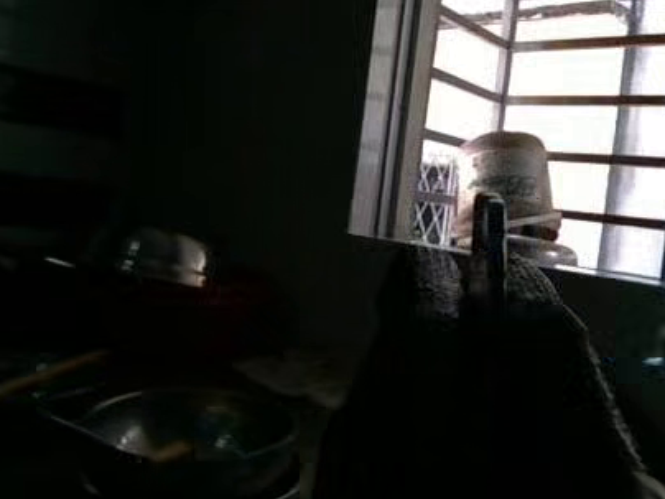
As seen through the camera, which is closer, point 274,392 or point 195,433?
point 195,433

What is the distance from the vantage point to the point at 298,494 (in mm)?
560

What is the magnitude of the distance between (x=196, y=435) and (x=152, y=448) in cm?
3.7

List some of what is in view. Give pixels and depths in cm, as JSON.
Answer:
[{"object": "thin metal utensil handle", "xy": [489, 246], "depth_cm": 9.3}]

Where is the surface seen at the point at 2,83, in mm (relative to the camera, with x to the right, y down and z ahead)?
(-568, -290, 1214)

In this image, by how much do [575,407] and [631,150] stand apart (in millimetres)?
849

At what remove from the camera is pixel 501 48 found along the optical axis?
0.991m

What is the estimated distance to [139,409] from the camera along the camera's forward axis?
1.867 feet

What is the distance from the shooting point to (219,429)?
58.4 cm

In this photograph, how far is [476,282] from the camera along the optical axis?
88 millimetres

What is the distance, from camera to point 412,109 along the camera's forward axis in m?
0.989

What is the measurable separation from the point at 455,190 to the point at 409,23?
0.263 meters

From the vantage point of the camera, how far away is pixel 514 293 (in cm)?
8.4

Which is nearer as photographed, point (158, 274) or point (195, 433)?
point (195, 433)

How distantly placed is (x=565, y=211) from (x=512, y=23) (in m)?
0.309

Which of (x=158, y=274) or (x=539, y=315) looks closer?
(x=539, y=315)

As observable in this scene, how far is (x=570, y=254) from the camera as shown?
0.850 meters

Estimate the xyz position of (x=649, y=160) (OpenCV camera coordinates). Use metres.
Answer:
(0.399, -0.112, 0.806)
